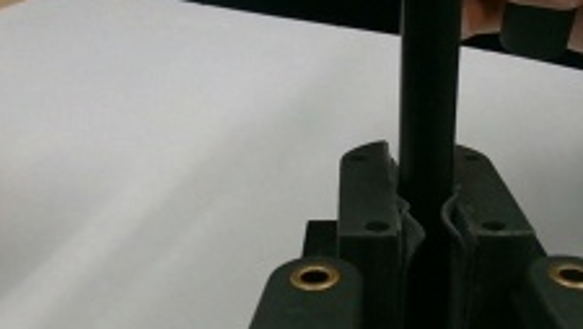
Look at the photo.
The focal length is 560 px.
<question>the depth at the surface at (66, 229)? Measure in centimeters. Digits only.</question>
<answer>25.0</answer>
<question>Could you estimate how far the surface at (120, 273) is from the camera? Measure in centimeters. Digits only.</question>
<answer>22.6</answer>
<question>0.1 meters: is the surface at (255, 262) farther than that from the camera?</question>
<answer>Yes</answer>
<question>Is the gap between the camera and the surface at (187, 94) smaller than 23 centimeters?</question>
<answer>No</answer>
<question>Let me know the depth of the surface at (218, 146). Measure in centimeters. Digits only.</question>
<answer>31.7</answer>
